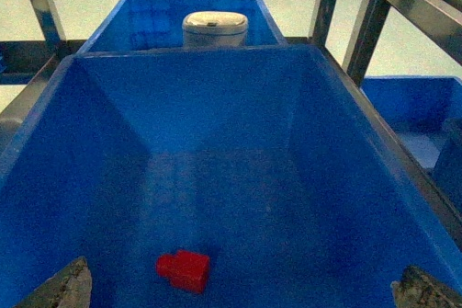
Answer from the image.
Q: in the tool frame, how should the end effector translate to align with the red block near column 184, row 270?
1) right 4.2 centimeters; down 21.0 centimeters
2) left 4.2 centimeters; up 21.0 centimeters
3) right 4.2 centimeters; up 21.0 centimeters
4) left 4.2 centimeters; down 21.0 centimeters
4

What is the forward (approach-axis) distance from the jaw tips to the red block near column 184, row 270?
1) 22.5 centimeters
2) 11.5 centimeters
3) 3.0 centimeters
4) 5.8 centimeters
1

